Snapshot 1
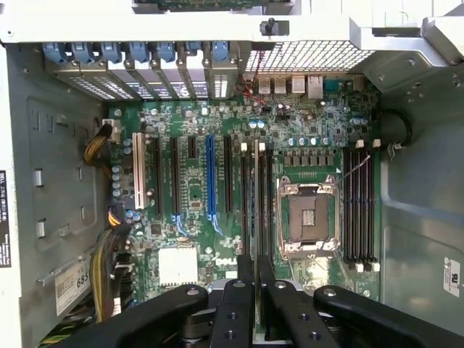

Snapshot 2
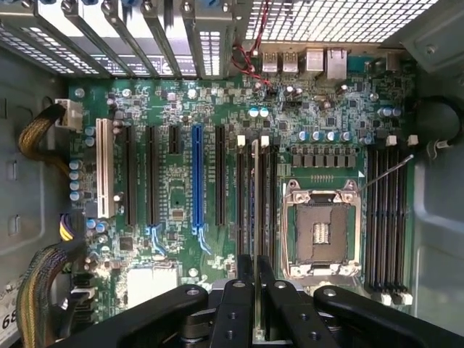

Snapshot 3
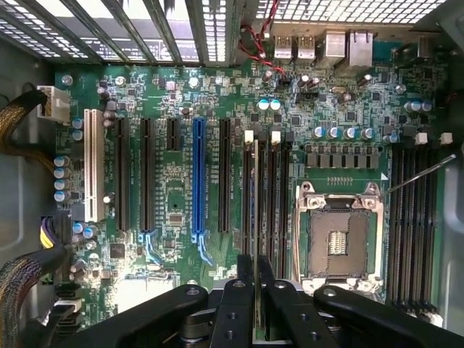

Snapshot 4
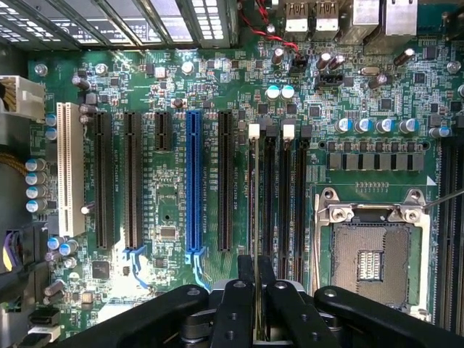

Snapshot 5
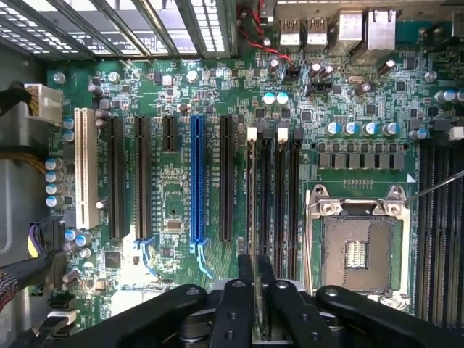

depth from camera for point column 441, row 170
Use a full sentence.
By my estimate, point column 441, row 170 is 20.2 cm from the camera.
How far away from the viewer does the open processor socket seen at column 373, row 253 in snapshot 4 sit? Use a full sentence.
By my estimate, the open processor socket seen at column 373, row 253 in snapshot 4 is 18.6 cm from the camera.
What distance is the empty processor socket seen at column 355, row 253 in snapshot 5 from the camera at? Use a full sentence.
Looking through the camera, the empty processor socket seen at column 355, row 253 in snapshot 5 is about 20.7 cm away.
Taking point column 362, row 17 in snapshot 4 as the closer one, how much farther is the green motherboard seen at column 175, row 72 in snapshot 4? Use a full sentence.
Measured from the camera, the green motherboard seen at column 175, row 72 in snapshot 4 sits behind point column 362, row 17 in snapshot 4 by 3.4 cm.
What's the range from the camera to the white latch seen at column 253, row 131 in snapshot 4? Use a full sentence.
The range from the camera to the white latch seen at column 253, row 131 in snapshot 4 is 17.0 cm.
